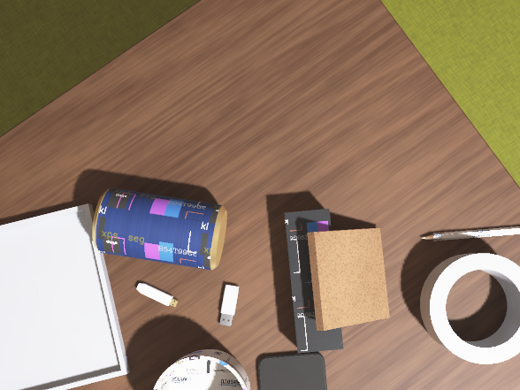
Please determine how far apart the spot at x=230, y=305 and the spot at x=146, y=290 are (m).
0.089 m.
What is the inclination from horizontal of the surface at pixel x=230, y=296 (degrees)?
0°.
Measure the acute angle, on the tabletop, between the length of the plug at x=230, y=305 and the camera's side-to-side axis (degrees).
80°.
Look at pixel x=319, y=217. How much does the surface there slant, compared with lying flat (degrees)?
0°.
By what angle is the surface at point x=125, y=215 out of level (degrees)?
12°.
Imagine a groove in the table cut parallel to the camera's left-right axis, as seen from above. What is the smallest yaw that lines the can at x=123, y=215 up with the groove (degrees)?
9°.
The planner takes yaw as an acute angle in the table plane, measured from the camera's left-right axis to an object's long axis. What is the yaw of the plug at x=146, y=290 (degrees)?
25°.
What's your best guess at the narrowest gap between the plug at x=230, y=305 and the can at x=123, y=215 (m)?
0.024 m.
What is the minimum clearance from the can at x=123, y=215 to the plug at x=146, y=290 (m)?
0.032 m.
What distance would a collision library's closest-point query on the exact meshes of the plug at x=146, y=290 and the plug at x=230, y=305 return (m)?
0.045 m.
